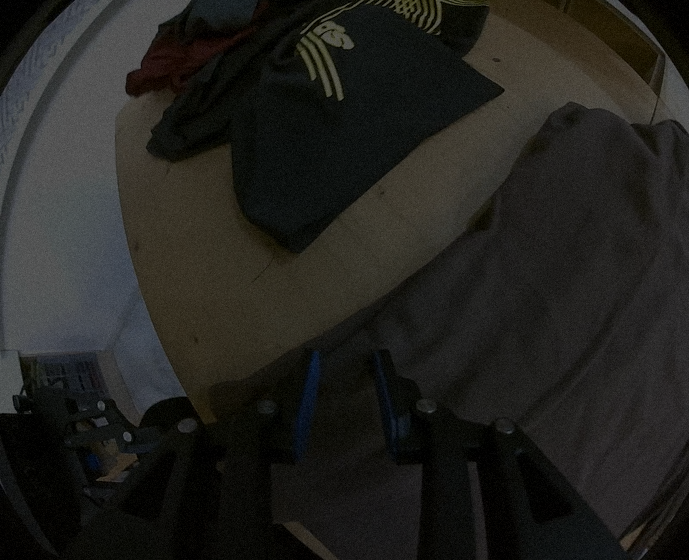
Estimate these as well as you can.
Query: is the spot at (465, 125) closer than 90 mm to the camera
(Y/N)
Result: N.
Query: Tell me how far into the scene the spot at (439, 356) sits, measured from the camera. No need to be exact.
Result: 122 mm.
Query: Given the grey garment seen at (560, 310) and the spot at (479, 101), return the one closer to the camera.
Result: The grey garment seen at (560, 310).
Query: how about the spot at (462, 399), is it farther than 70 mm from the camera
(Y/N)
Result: Y.
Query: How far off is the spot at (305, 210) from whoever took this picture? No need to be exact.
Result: 154 mm.
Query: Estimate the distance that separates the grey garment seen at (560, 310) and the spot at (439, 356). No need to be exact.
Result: 76 mm.
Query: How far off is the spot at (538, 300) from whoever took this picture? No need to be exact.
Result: 115 mm.
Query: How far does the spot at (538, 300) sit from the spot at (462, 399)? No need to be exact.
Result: 67 mm.
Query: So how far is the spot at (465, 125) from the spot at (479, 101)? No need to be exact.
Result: 27 mm.
